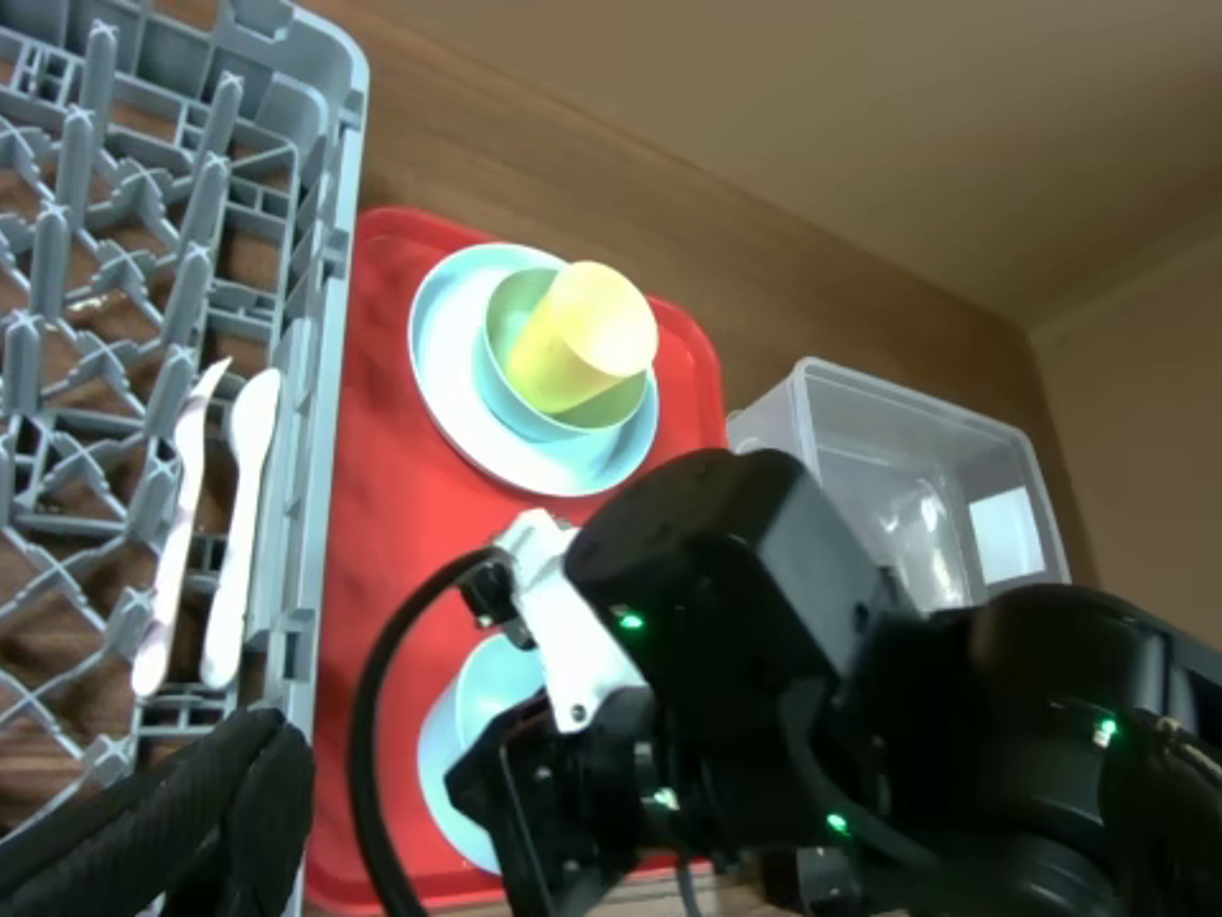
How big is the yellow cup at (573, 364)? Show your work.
True size ≈ 9.9 cm
Edges: (542, 412), (629, 280)
Apparent size = √((629 - 542)² + (412 - 280)²) = 158 px
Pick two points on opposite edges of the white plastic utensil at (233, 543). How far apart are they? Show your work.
True size ≈ 14.8 cm
Edges: (212, 686), (259, 376)
Apparent size = √((259 - 212)² + (686 - 376)²) = 314 px
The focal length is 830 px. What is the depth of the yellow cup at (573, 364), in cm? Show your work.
Depth = focal length · true size / apparent size = 830 · 9.9 / 158 = 52.0 cm
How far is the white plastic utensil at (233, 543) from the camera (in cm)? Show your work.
Depth = focal length · true size / apparent size = 830 · 14.8 / 314 = 39.1 cm
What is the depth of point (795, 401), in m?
0.580
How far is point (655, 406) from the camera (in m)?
0.598
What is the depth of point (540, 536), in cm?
31.3
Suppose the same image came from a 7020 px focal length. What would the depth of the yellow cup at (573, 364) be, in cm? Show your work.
Depth = focal length · true size / apparent size = 7020 · 9.9 / 158 = 439.9 cm
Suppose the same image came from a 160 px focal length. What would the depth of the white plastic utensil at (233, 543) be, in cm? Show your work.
Depth = focal length · true size / apparent size = 160 · 14.8 / 314 = 7.5 cm
